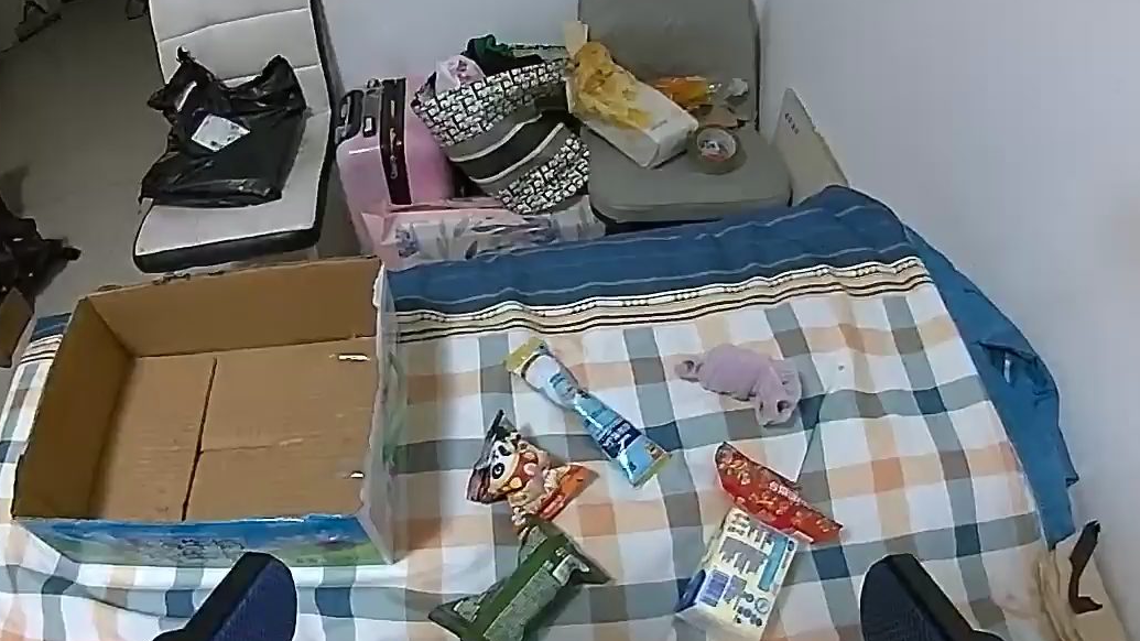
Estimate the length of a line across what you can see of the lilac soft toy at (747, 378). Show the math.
Physical size ≈ 10.0 cm
Edges: (705, 355), (796, 406)
Apparent size = √((796 - 705)² + (406 - 355)²) = 104 px
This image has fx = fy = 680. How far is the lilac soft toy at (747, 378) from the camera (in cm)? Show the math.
Depth = focal length · physical size / apparent size = 680 · 10.0 / 104 = 65.4 cm
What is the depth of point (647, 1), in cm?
132.8
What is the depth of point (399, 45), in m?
1.419
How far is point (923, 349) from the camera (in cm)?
66.3
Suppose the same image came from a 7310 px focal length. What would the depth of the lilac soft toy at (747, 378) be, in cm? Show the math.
Depth = focal length · physical size / apparent size = 7310 · 10.0 / 104 = 702.9 cm
